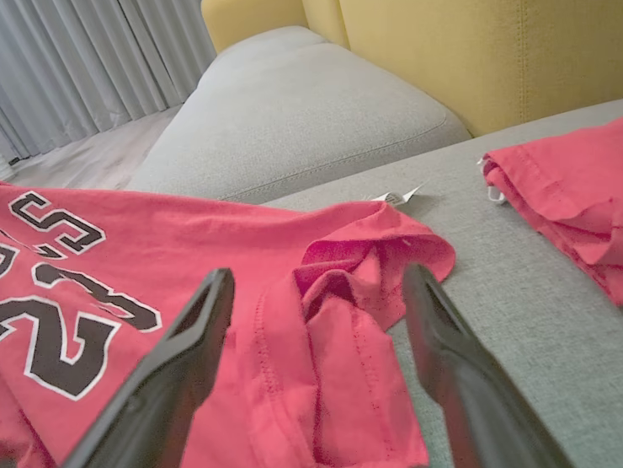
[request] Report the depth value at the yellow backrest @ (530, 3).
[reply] 0.451 m
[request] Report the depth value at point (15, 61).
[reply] 3.208 m
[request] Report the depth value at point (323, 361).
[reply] 0.177 m
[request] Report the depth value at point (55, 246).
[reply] 0.279 m
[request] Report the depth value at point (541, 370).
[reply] 0.167 m
